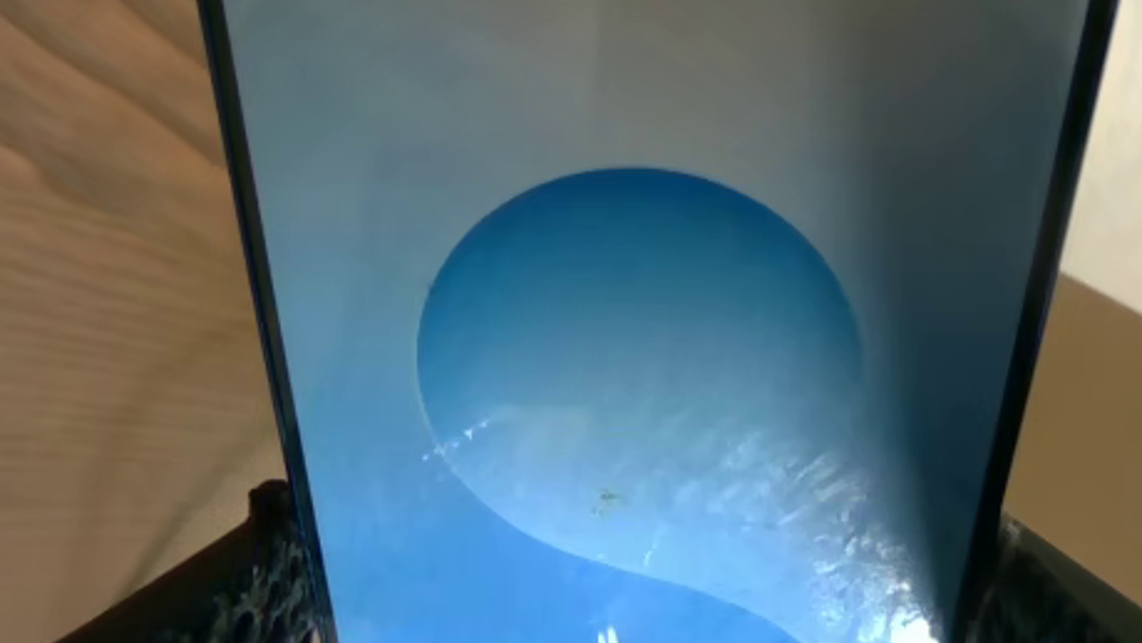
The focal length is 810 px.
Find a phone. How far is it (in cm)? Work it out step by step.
Location: (656, 75)
Edges: (251, 273), (1053, 273)
Size in the image = 1053 − 251 = 802 px
Real size ≈ 7.7 cm
Distance from the camera = focal length × real size / size in the image = 810 × 7.7 / 802 = 7.8 cm
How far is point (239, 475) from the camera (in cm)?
24.5
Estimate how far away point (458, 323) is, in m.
0.080
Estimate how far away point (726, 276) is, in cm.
7.7
